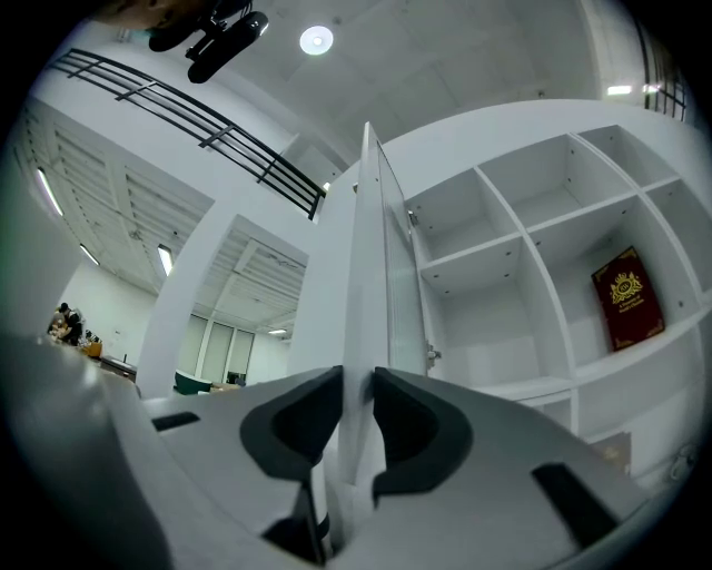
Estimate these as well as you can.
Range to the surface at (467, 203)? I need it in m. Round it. 0.56
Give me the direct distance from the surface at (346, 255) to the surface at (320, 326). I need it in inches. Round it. 21
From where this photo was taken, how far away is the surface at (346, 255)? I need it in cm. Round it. 120
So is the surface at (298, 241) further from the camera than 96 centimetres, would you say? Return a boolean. True
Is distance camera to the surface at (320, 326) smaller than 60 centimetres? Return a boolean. False
